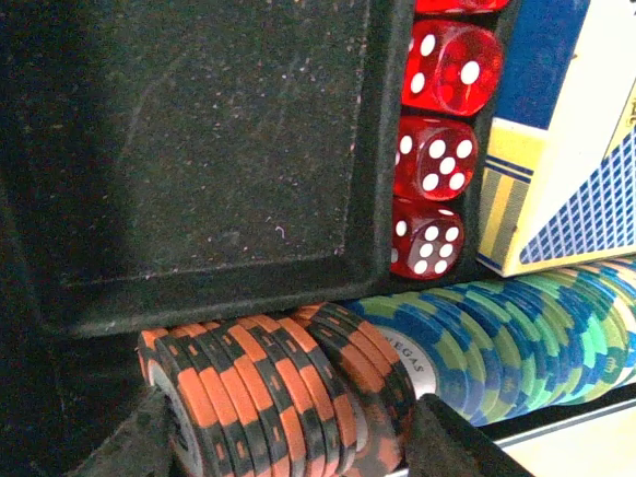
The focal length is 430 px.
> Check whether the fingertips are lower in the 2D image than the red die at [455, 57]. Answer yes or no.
Yes.
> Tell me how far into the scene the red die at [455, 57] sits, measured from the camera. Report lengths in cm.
It's about 9.0 centimeters away.
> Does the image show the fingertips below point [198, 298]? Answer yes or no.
Yes.
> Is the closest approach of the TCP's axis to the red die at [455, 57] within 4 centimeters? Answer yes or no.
no
